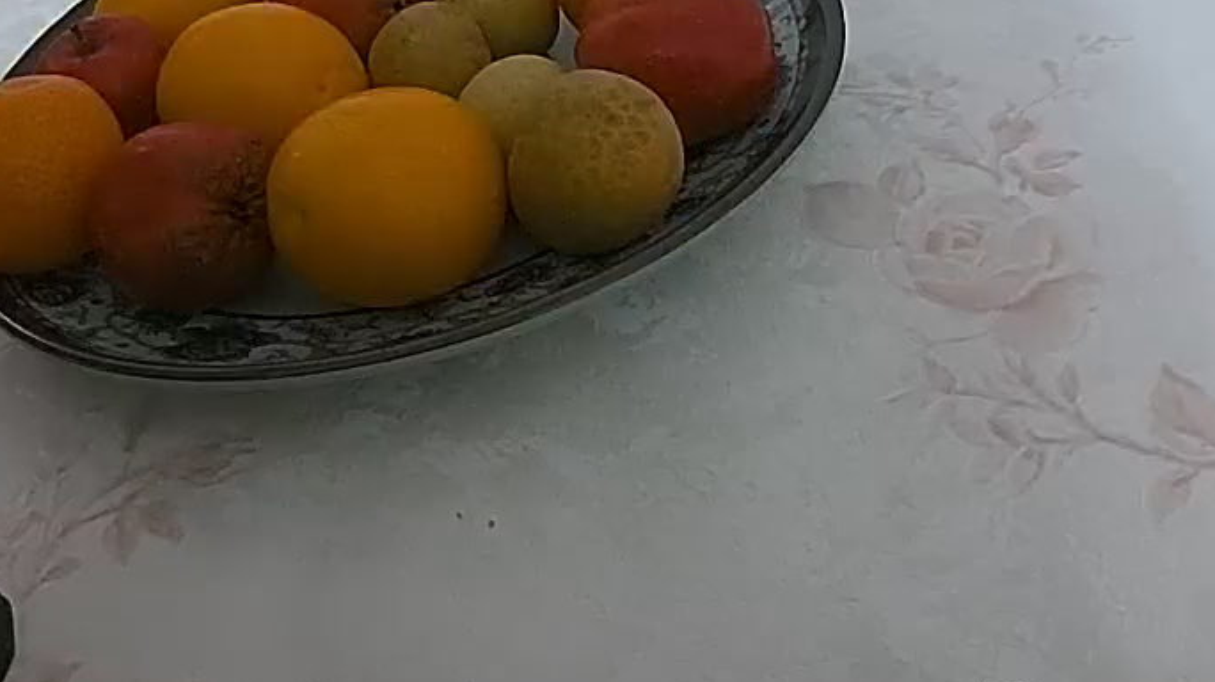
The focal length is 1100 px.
open gripper how much for the orange seen at (389,187), in millimetres? Just the number.
Answer: 35
